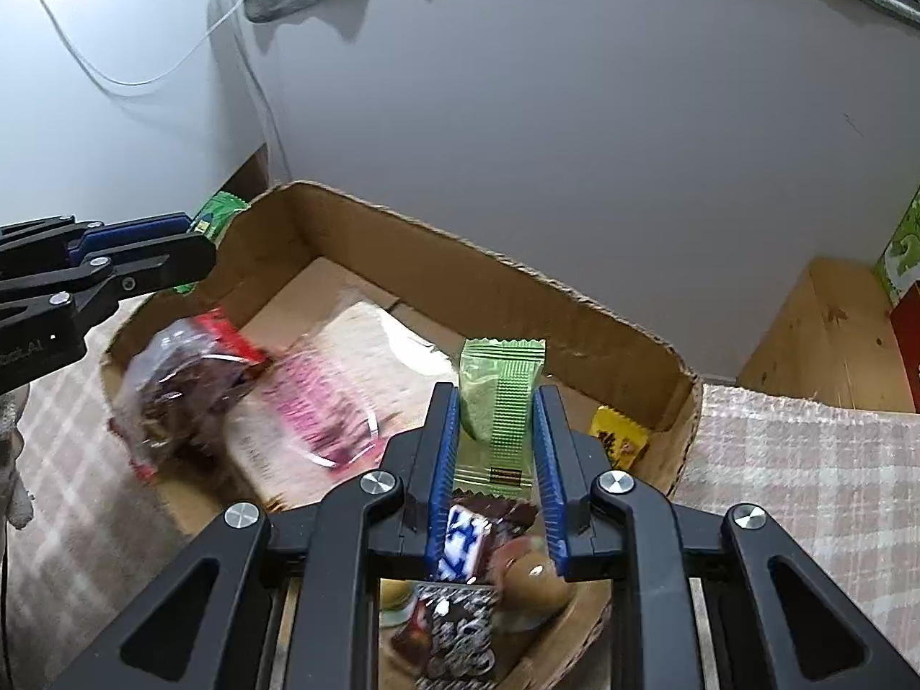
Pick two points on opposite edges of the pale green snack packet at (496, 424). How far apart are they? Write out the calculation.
Physical span ≈ 4.5 cm
Edges: (490, 492), (504, 340)
Span in the image = √((504 - 490)² + (492 - 340)²) = 153 px
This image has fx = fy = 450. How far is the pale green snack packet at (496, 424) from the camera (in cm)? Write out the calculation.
Depth = focal length × physical span / span in the image = 450 × 4.5 / 153 = 13.2 cm
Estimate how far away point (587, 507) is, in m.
0.07
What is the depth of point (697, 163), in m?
0.54
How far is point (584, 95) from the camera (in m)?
0.52
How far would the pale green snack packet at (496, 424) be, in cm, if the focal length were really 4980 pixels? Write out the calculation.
Depth = focal length × physical span / span in the image = 4980 × 4.5 / 153 = 146.5 cm
